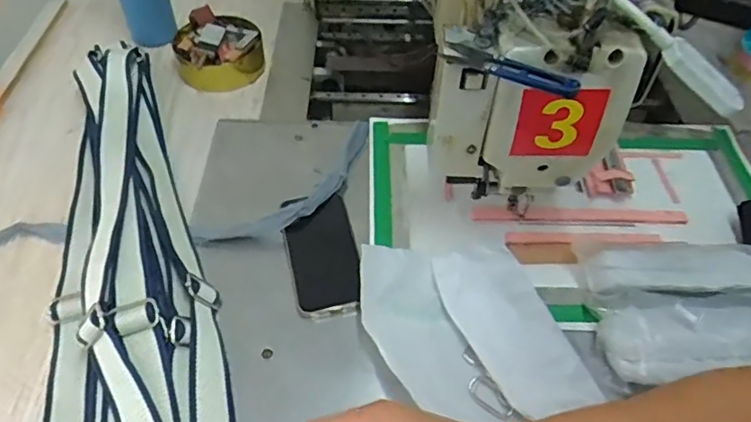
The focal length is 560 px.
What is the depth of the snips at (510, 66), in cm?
42.9
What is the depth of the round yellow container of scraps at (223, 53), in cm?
79.6
